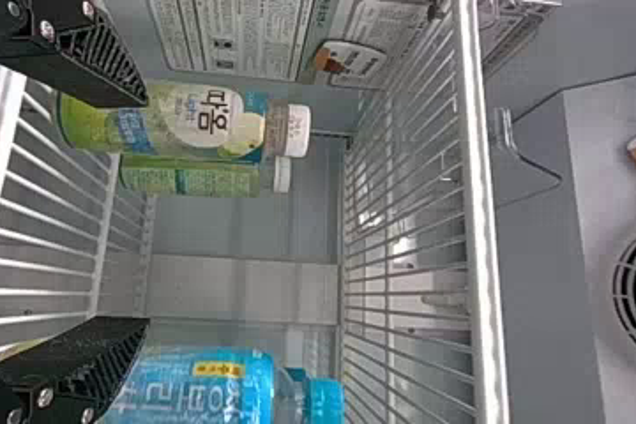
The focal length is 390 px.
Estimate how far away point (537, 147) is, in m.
0.453
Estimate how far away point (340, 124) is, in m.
0.539
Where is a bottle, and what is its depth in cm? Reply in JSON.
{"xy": [202, 122], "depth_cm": 26.9}
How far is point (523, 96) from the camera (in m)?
0.439
